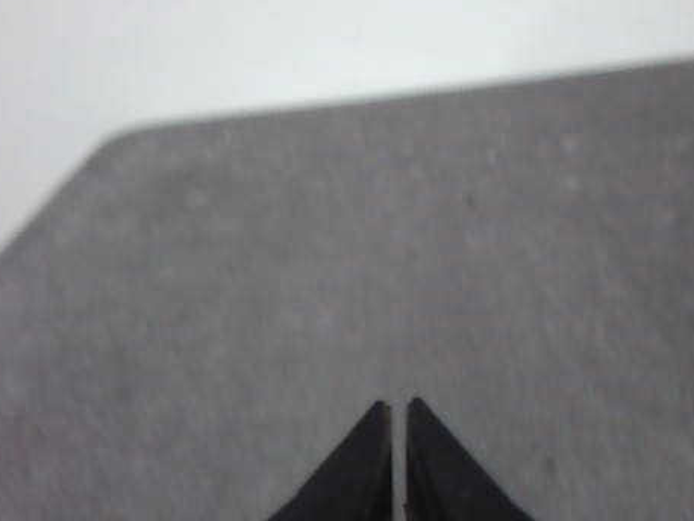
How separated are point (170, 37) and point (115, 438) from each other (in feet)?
1.551

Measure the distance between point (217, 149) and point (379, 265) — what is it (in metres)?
0.292

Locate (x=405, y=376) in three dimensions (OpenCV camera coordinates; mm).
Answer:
(28, 56, 332)

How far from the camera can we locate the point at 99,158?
2.236 feet

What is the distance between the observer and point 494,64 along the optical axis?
690 mm

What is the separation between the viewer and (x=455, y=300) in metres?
0.380

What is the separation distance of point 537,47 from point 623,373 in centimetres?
46.2

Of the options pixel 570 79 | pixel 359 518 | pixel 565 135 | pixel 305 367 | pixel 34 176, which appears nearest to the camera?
pixel 359 518

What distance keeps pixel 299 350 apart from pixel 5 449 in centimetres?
14.2

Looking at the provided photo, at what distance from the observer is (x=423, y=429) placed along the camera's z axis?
0.354 ft

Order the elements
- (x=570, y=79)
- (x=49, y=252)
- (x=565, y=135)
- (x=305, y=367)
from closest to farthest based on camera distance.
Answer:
(x=305, y=367) < (x=49, y=252) < (x=565, y=135) < (x=570, y=79)

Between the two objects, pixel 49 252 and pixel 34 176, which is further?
pixel 34 176

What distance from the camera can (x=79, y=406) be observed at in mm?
353

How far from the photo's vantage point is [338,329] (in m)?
0.373

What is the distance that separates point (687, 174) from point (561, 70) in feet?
0.865

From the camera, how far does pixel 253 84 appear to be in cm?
70.7

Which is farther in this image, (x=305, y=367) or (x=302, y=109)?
(x=302, y=109)

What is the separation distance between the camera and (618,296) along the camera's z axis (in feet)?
1.178

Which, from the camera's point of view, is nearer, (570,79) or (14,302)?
(14,302)

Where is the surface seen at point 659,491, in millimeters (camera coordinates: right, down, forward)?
(118, 87, 253)

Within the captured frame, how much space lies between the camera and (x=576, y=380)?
1.016ft

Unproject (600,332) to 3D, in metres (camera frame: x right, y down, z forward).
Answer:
(0.127, 0.036, 0.337)

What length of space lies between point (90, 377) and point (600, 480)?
0.257m
